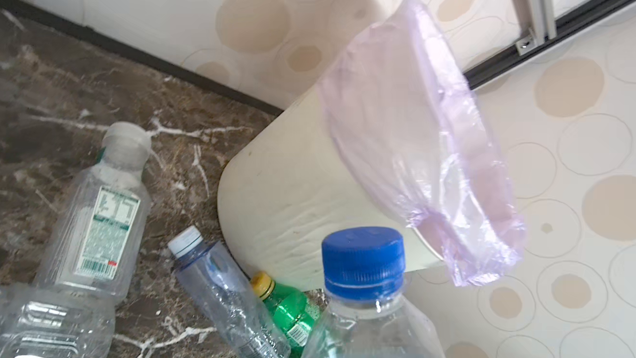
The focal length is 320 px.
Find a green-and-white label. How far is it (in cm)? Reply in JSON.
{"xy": [116, 205], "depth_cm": 27.4}
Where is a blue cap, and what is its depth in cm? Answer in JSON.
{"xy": [361, 252], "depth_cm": 11.2}
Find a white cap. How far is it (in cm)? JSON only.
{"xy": [122, 129], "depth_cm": 31.6}
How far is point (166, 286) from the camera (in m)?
0.345
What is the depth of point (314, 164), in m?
0.314
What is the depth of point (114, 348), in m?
0.292
